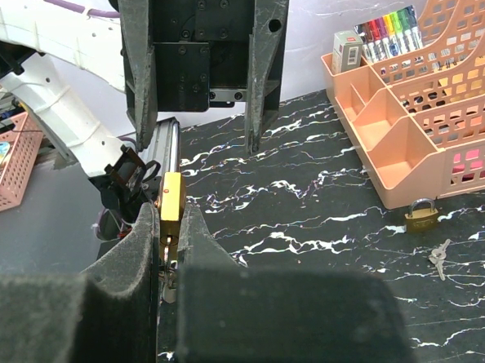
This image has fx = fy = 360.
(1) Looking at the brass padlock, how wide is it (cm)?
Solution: 4 centimetres
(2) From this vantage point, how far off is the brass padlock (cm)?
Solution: 44 centimetres
